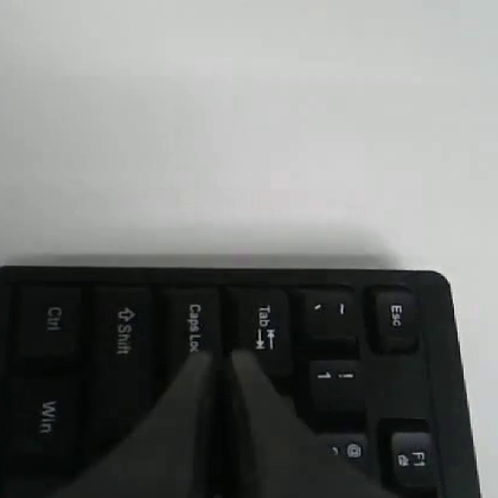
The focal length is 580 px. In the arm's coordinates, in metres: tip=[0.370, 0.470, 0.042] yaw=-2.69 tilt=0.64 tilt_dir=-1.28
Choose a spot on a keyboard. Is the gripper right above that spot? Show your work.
Keyboard: at (66, 352)
Going straight down, the gripper lands at: (192, 425)
Offset right in the image ≈ -0.036 m
Offset up in the image ≈ 0.017 m
Image right, in the arm's axes = (cos(yaw), sin(yaw)) = (cos(-2.69), sin(-2.69)) = (-0.900, -0.436)
Image up, in the arm's axes = (-sin(yaw), cos(yaw)) = (0.436, -0.900)
Move = offset right × image right + offset up × image up = -0.036 × (-0.900, -0.436) + 0.017 × (0.436, -0.900) = (0.040, 0.000) m
New position = tip + move = (0.370, 0.470) + (0.040, 0.000) = (0.410, 0.470) m
Length of the move = √(0.040² + 0.000²) = 0.040 m
Lined up (within 0.02 m)? 0.040 ≥ 0.02, so no
